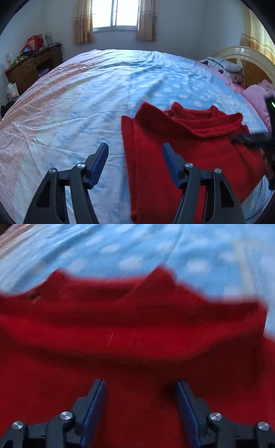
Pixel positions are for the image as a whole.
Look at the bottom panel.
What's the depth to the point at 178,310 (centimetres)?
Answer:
15.2 centimetres
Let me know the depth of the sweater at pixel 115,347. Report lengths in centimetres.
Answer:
14.3 centimetres
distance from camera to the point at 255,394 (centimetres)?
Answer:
11.0 centimetres
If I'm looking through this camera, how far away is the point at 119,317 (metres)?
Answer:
0.161 metres
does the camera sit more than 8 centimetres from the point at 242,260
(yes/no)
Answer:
Yes
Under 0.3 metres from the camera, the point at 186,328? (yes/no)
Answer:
Yes
